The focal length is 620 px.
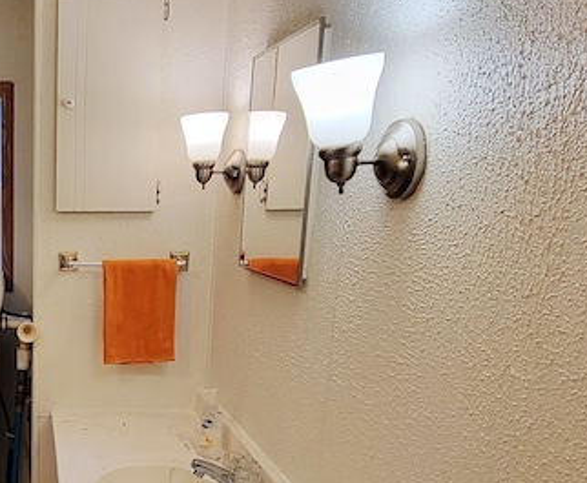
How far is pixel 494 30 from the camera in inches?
33.6

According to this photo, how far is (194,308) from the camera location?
2.08m

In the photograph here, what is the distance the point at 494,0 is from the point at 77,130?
1.47m

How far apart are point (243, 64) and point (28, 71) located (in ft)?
3.17

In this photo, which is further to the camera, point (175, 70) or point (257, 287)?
point (175, 70)

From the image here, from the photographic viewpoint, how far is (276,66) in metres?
1.56

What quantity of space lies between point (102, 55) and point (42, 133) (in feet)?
1.02

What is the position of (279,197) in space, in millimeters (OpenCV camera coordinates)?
(-36, -96, 1479)

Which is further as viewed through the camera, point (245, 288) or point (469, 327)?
point (245, 288)

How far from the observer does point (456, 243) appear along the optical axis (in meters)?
0.88

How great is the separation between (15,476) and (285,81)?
1767 mm

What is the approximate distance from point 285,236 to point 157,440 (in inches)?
31.9

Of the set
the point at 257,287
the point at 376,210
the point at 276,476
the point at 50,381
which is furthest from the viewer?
the point at 50,381

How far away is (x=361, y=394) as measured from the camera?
1071 millimetres

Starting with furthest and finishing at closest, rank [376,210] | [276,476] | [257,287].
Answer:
[257,287]
[276,476]
[376,210]

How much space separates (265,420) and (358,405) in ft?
1.64

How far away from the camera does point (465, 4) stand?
91 cm

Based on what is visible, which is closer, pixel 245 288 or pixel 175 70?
pixel 245 288

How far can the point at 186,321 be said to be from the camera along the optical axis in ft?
6.82

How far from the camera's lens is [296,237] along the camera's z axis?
136 cm

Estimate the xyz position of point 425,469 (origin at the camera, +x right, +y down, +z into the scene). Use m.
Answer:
(0.19, 0.33, 0.88)

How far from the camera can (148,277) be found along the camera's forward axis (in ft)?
6.54

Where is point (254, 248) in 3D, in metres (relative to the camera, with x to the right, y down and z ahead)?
(-0.11, 0.02, 1.64)
